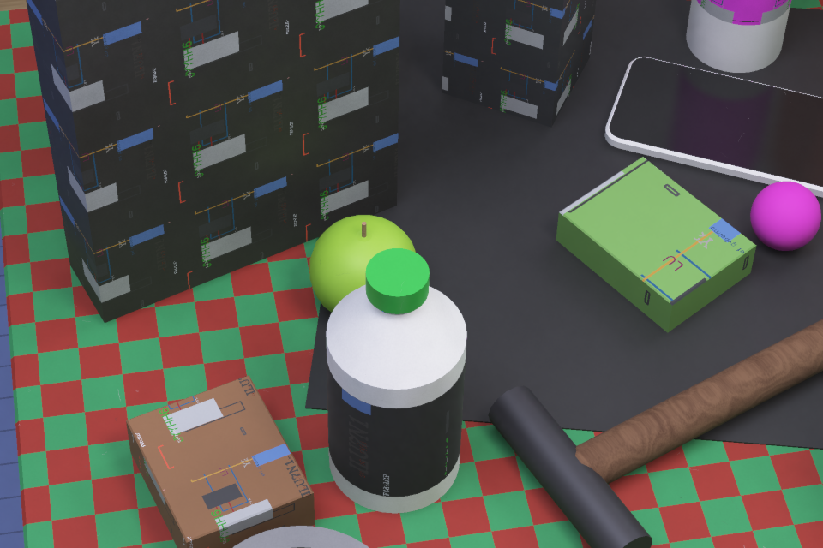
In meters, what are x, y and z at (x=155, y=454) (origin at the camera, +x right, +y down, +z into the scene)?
(-0.130, 0.092, 1.074)

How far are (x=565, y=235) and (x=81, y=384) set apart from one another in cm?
28.5

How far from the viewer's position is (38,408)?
1129mm

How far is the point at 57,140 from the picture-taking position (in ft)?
3.599

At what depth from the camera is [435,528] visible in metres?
1.083

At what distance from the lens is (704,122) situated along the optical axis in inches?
49.70

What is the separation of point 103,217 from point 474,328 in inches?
8.47

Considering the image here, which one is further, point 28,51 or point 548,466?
point 28,51

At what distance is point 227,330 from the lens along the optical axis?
116.5cm

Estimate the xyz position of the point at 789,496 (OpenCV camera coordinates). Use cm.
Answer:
(19.7, 11.6, 110.0)

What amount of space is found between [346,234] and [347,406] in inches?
5.39

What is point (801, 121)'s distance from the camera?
4.148 feet

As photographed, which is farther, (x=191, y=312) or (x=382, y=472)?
(x=191, y=312)

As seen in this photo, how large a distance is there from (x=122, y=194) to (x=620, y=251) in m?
0.278

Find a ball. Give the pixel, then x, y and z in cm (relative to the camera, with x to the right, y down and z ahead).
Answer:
(785, 216), at (20.9, -3.2, 117.9)

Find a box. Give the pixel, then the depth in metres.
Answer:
(655, 243), 1.176 metres

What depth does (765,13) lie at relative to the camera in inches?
49.84

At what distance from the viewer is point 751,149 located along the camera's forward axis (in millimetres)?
1248

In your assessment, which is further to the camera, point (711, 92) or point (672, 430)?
point (711, 92)
